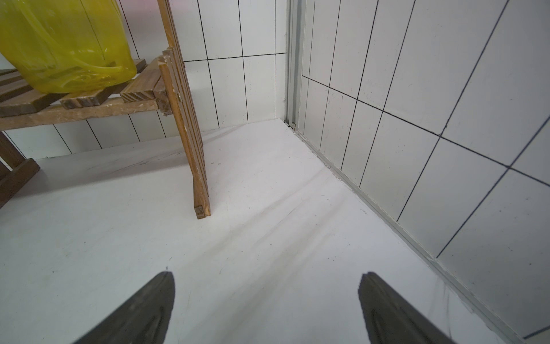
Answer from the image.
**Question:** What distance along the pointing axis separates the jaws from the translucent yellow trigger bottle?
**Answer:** approx. 11.1 cm

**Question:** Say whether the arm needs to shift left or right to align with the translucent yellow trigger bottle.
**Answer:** left

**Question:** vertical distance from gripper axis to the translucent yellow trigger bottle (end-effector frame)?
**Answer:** up 10.5 cm

